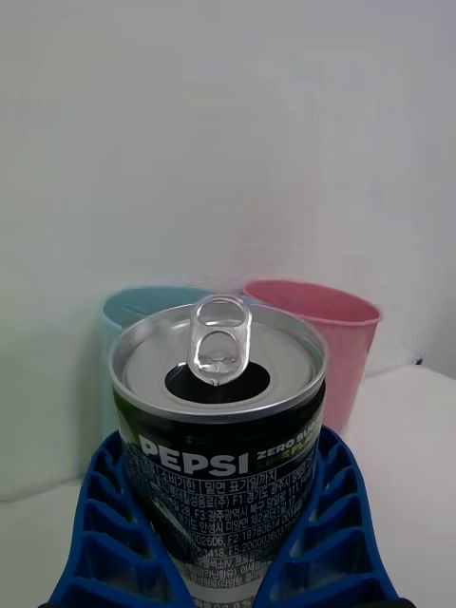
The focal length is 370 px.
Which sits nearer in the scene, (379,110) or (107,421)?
(107,421)

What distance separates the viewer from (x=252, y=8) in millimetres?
367

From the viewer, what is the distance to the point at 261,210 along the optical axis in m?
0.455

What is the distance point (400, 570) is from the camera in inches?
14.57

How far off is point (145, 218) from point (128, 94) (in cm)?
10.8

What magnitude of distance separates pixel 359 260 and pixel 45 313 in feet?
1.556

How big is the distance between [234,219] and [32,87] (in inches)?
9.00

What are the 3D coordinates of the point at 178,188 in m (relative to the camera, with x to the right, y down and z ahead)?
(-0.049, -0.120, 0.381)

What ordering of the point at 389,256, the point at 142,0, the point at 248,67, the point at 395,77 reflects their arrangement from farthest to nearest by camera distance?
the point at 389,256, the point at 395,77, the point at 248,67, the point at 142,0

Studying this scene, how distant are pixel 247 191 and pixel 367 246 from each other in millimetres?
270

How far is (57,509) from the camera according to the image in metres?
0.387

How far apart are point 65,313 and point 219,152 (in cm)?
22.9

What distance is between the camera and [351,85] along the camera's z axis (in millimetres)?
475

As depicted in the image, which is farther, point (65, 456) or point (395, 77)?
point (395, 77)

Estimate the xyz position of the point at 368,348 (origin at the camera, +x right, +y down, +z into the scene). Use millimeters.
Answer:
(159, 47, 417)

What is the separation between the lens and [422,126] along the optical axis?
0.587m

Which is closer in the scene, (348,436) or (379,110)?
(379,110)

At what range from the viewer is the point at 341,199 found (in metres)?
0.533

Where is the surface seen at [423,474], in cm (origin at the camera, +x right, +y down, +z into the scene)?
(27.3, 23.3, 51.2)

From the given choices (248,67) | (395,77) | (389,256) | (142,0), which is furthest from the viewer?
(389,256)

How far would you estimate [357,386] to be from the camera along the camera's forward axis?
0.441m

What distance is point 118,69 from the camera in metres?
0.314

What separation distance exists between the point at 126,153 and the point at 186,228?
0.096m
